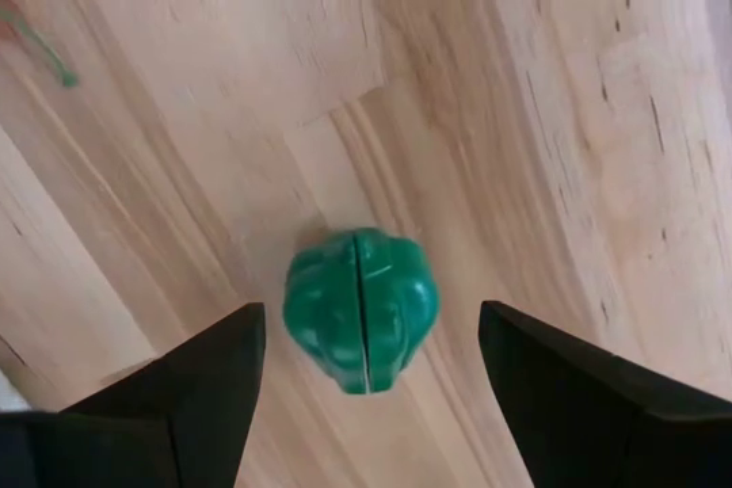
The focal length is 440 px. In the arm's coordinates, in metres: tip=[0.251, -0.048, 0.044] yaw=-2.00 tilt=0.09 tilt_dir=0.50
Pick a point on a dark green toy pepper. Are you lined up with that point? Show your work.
Dark green toy pepper: pixel (362, 296)
Where the gripper would land: (378, 292)
Error right in the image ~ -0.004 m
Error up in the image ~ -0.002 m
Image right, in the arm's axes = (cos(yaw), sin(yaw)) = (cos(-2.00), sin(-2.00)) = (-0.416, -0.909)
Image up, in the arm's axes = (-sin(yaw), cos(yaw)) = (0.909, -0.416)
Move = error right * image right + error up * image up = -0.004 * (-0.416, -0.909) + (-0.002) * (0.909, -0.416) = (0.000, 0.004) m
Goal = tip + move = (0.251, -0.048) + (0.000, 0.004) = (0.251, -0.044) m
Distance to move = sqrt(0.000**2 + 0.004**2) = 0.004 m
Lined up (within 0.02 m)? 0.004 < 0.02, so yes
